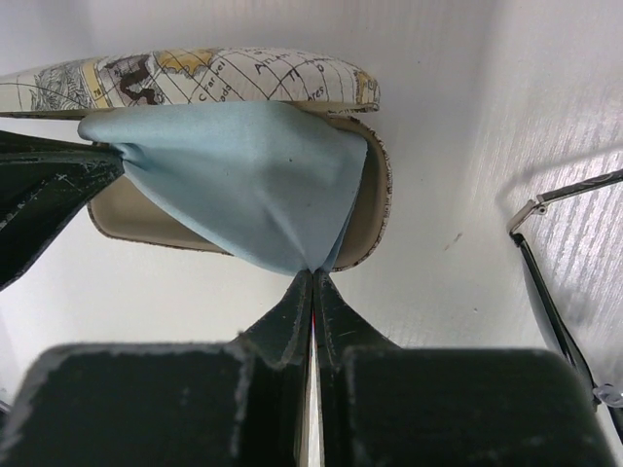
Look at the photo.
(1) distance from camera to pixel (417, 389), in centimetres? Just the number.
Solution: 3.4
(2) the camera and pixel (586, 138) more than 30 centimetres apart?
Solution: no
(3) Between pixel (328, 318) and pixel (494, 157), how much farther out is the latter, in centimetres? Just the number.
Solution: 4.8
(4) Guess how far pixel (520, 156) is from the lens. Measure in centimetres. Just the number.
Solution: 14.1
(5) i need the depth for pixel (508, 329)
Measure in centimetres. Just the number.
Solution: 16.4
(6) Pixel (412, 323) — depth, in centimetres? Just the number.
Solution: 18.2
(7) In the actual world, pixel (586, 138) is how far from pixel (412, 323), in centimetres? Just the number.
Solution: 10.2
